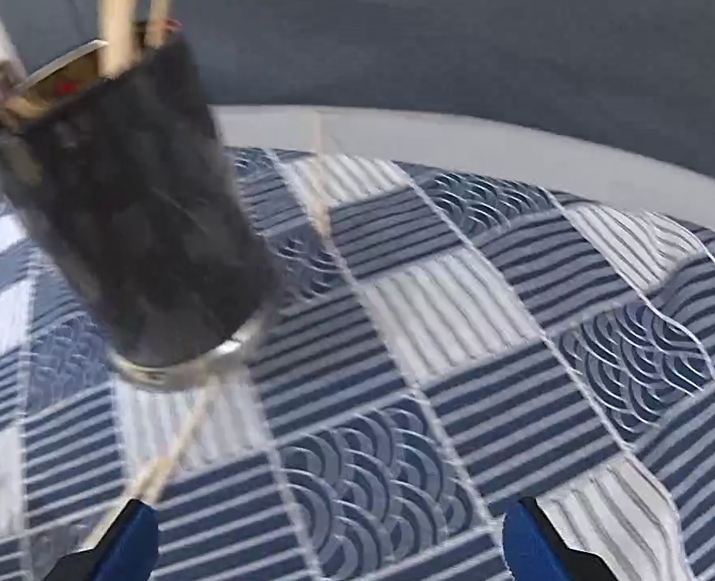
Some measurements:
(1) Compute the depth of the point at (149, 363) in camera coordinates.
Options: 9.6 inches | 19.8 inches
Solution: 9.6 inches
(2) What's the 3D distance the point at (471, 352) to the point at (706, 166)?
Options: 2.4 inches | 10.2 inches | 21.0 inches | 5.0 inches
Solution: 10.2 inches
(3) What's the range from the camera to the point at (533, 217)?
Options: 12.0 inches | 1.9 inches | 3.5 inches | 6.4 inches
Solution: 12.0 inches
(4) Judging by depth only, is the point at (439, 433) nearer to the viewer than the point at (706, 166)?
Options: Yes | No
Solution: Yes
